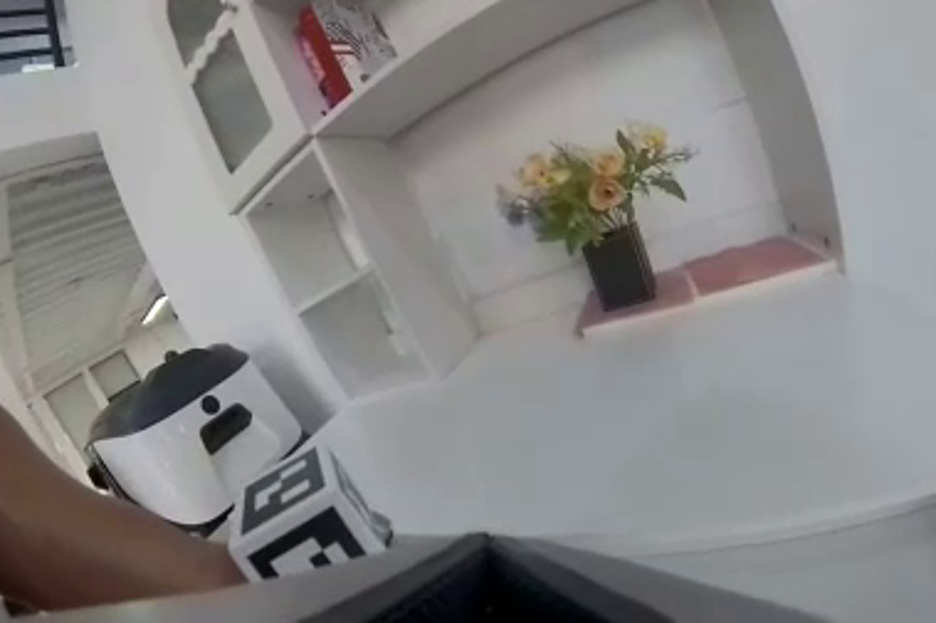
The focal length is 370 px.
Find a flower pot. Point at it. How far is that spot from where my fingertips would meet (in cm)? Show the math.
Where the fingertips would meet: pixel (480, 536), depth ~ 10.7 cm
Flower pot: pixel (616, 263), depth ~ 57.0 cm
Forward = object depth - fingertip depth = 57.0 - 10.7 = 46.3 cm
Right of the fingertips ~ 18.5 cm
Down from the fingertips ~ -20.7 cm
Distance = sqrt(forward**2 + right**2 + down**2) = sqrt(46.3**2 + 18.5**2 + (-20.7)**2) = 54.0 cm
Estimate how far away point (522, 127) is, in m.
0.668
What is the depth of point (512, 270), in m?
0.814
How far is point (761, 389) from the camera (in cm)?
32.4
